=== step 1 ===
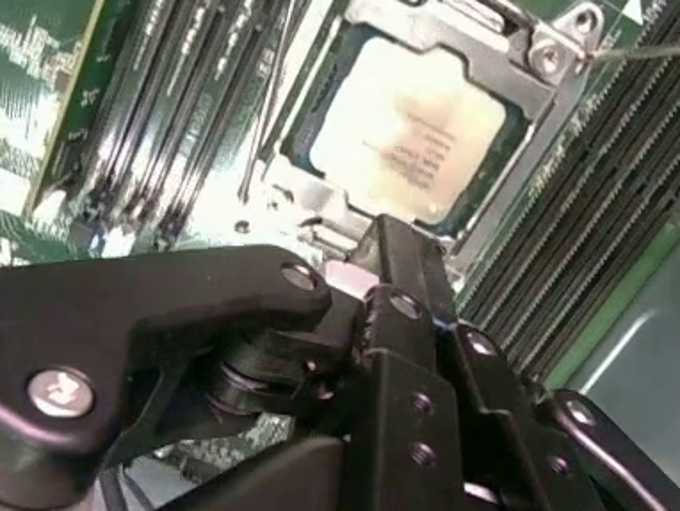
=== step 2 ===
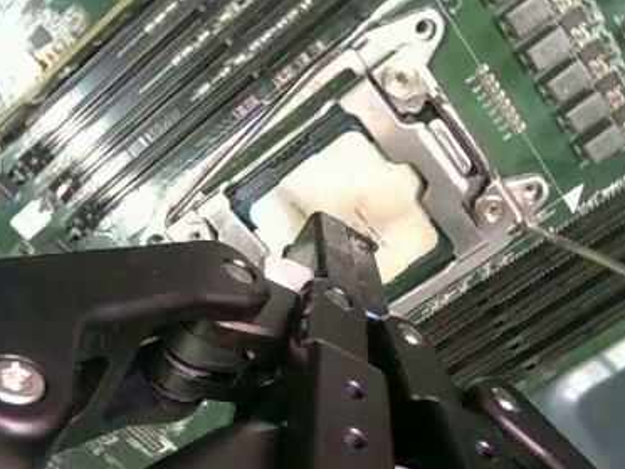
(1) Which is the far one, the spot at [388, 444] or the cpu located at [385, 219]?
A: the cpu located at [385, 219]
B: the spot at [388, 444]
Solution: A
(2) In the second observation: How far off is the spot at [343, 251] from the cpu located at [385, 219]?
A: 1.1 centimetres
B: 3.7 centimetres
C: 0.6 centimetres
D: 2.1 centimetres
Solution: B
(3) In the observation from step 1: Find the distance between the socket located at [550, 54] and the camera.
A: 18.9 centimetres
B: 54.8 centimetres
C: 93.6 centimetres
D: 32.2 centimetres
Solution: A
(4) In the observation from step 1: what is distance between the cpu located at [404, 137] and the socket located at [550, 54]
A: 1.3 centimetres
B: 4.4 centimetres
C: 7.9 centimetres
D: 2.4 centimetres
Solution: B
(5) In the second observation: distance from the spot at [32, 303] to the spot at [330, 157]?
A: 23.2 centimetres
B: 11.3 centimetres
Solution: B
